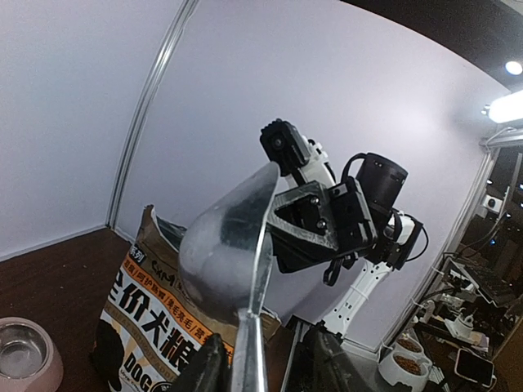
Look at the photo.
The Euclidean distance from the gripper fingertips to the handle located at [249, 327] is 15 mm.
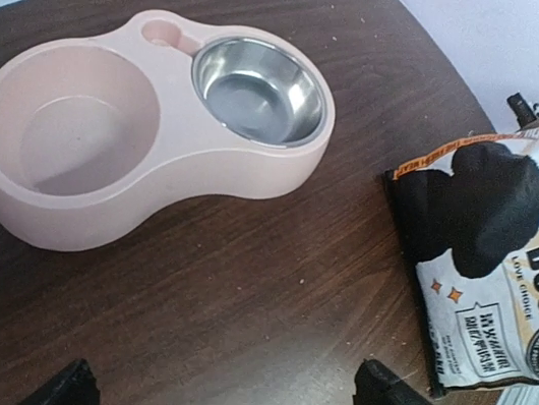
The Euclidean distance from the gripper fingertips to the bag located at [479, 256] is 243 mm.
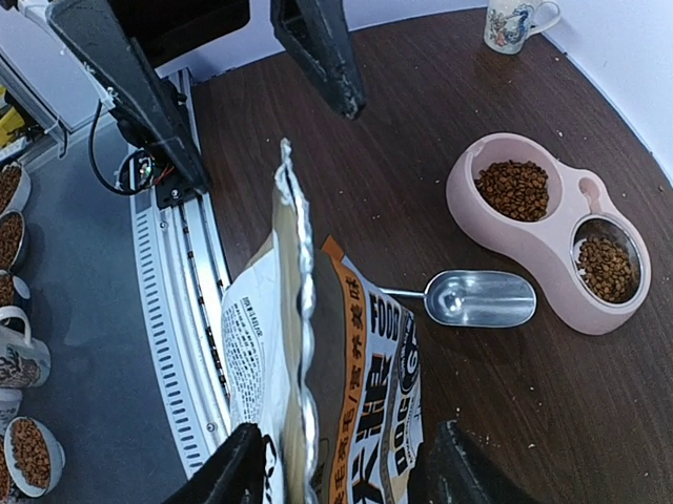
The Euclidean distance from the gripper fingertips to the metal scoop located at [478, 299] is 291 mm.
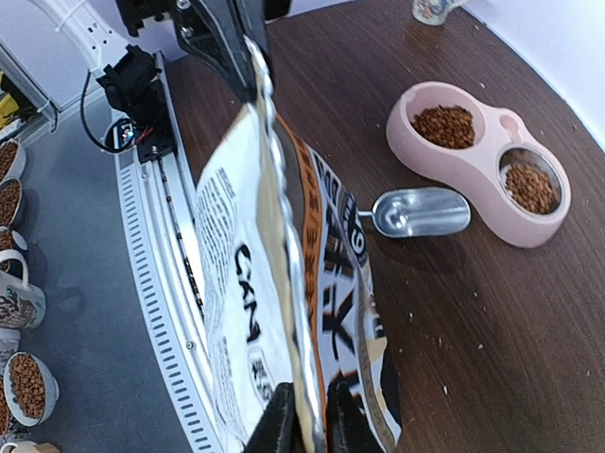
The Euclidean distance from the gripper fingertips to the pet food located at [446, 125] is 441 mm.
